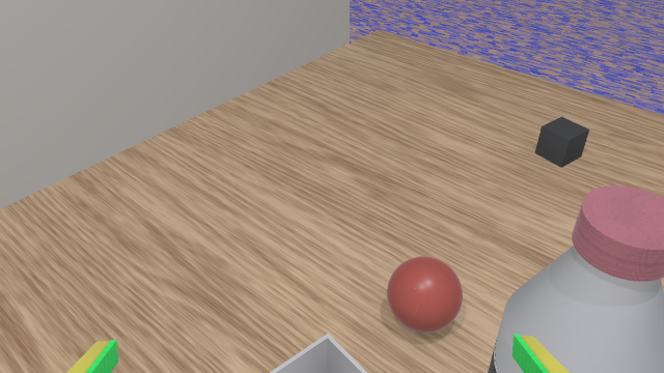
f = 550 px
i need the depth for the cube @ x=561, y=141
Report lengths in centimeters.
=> 49.8cm
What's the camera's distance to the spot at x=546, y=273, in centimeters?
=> 19.4cm
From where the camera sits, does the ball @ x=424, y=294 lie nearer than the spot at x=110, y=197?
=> Yes
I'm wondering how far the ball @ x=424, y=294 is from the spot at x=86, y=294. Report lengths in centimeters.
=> 24.2cm
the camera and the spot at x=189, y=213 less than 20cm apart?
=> No
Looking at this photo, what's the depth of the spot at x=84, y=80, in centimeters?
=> 55.5cm
